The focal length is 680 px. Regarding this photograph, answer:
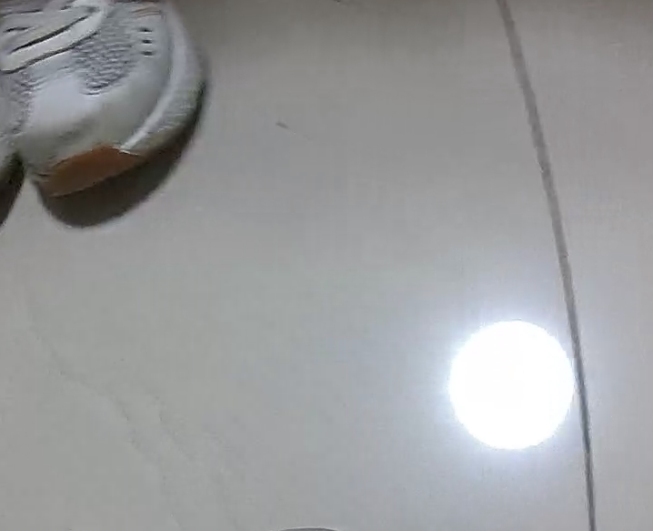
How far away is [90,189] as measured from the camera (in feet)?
0.790

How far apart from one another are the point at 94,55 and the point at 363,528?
17.3cm

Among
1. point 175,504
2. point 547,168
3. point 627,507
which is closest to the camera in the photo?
point 627,507

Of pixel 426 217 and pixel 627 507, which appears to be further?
pixel 426 217

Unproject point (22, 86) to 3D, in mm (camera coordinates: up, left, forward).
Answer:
(66, 102, 213)

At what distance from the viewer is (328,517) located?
0.585ft

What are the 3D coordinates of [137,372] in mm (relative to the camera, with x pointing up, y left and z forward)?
(-33, 60, 207)

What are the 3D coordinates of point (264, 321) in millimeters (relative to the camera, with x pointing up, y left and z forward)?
(-17, 19, 206)

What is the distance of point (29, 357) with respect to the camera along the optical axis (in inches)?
8.56

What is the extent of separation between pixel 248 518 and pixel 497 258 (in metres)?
0.106

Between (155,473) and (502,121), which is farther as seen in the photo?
(502,121)

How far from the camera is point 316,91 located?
9.36 inches

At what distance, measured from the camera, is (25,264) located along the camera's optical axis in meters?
0.234

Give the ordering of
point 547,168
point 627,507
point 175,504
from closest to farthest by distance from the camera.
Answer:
point 627,507
point 175,504
point 547,168

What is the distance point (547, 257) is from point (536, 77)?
0.069 meters

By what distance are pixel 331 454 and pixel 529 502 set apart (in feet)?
0.189

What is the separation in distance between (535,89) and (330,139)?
0.073m

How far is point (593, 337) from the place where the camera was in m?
0.185

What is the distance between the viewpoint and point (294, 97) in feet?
0.782

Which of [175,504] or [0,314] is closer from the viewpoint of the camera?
[175,504]

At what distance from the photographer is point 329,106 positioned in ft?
0.767

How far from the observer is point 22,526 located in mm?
193

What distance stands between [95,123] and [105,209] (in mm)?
39
